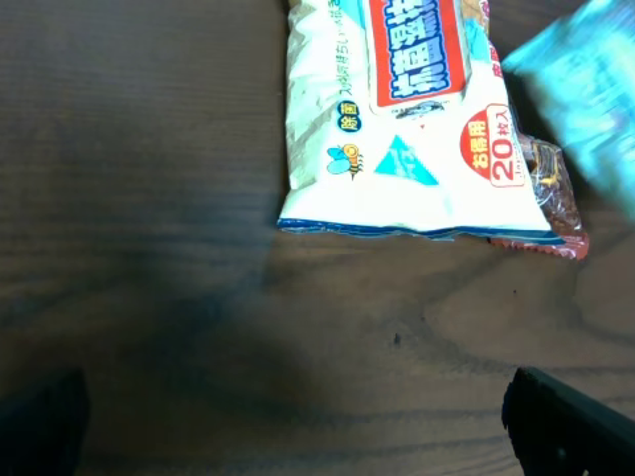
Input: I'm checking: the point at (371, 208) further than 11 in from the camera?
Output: no
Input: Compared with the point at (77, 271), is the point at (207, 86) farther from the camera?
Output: yes
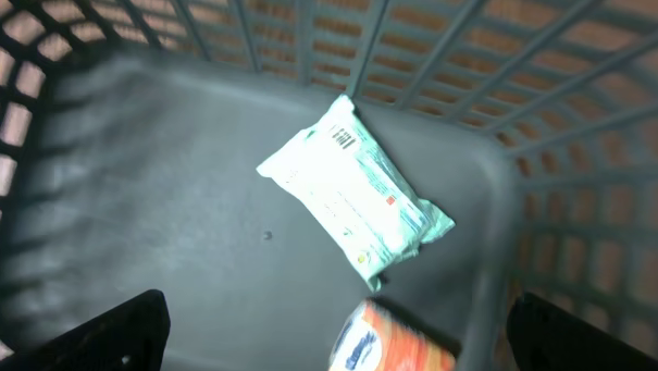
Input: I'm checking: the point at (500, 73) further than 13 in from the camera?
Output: no
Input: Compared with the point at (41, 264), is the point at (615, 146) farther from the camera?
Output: no
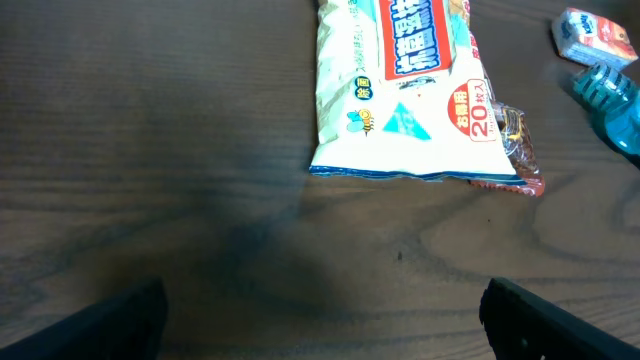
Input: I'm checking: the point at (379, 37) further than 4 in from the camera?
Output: yes
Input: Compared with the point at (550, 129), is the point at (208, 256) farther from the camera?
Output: no
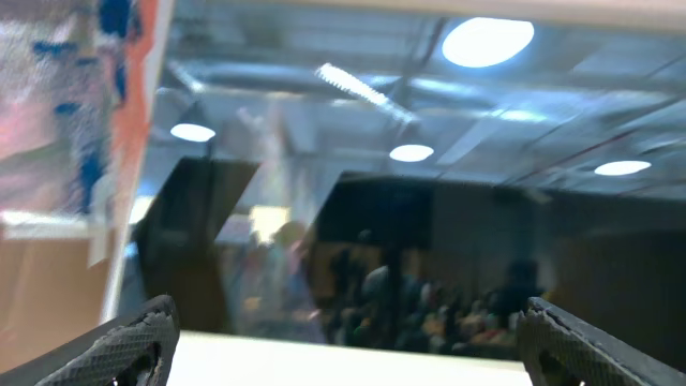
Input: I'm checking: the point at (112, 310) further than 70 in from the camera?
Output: no
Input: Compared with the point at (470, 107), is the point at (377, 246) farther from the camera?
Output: no
